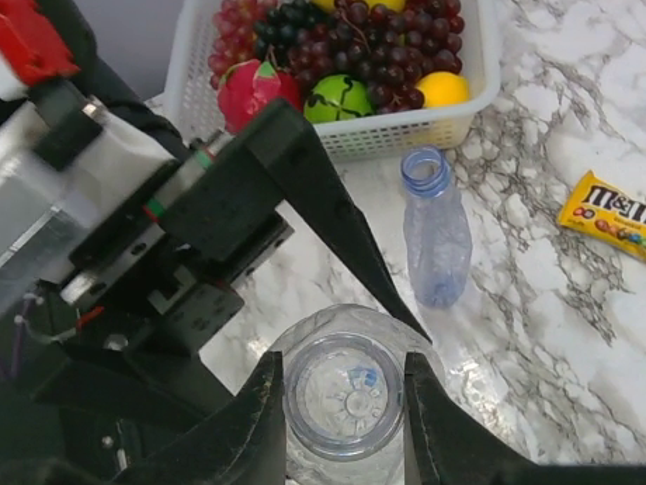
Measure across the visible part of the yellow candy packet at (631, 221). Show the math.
Real span: about 4.9 cm
Edges: (619, 247), (642, 202)
Apparent span = sqrt((642 - 619)^2 + (247 - 202)^2) = 51 px
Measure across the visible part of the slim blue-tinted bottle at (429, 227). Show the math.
Real span: about 5.1 cm
Edges: (404, 229), (468, 224)
Apparent span = sqrt((468 - 404)^2 + (229 - 224)^2) = 64 px
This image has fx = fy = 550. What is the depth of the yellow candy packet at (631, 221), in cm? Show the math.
Distance = focal length * real span / apparent span = 550 * 4.9 / 51 = 52.8 cm
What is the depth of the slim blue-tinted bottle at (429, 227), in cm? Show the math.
Distance = focal length * real span / apparent span = 550 * 5.1 / 64 = 43.8 cm
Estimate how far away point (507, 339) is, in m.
0.53
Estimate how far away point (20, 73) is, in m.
0.13
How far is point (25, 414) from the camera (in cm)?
59.1
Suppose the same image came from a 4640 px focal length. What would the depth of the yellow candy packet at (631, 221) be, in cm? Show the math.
Distance = focal length * real span / apparent span = 4640 * 4.9 / 51 = 445.8 cm
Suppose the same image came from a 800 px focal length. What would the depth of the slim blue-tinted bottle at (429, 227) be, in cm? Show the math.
Distance = focal length * real span / apparent span = 800 * 5.1 / 64 = 63.7 cm
